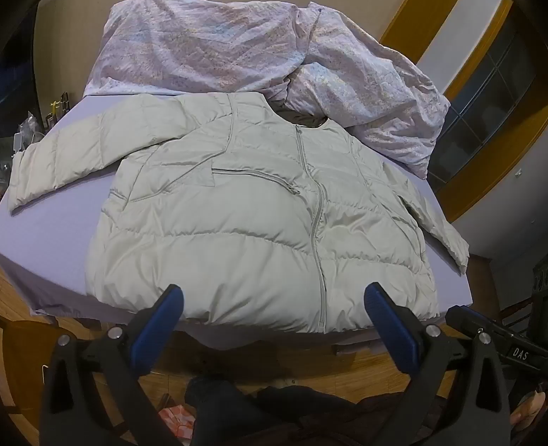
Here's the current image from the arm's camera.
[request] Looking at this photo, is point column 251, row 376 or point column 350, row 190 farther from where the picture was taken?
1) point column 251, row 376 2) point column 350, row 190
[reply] 1) point column 251, row 376
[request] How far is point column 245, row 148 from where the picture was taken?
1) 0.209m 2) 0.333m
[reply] 2) 0.333m
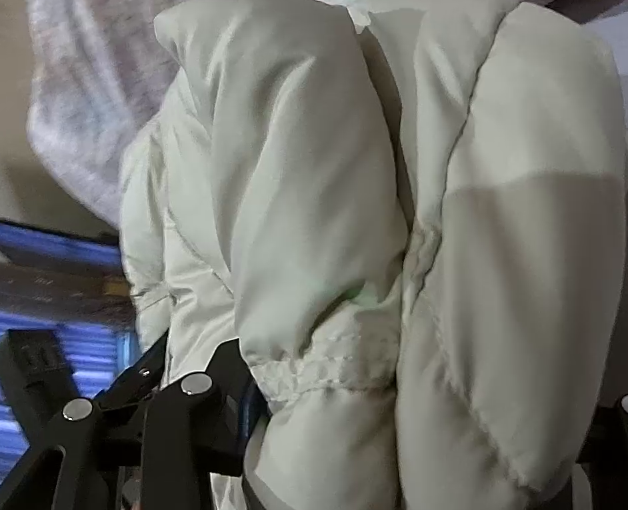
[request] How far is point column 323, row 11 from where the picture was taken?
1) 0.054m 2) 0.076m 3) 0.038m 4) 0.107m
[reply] 2) 0.076m
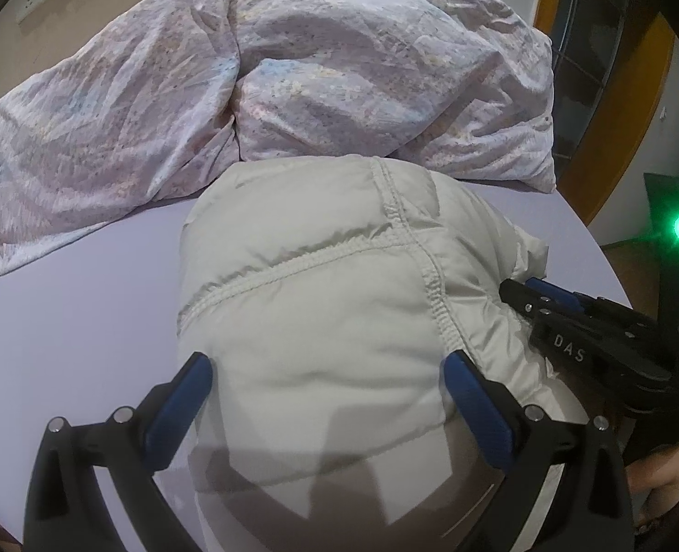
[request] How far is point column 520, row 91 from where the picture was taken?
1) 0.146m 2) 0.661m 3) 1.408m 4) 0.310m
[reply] 4) 0.310m
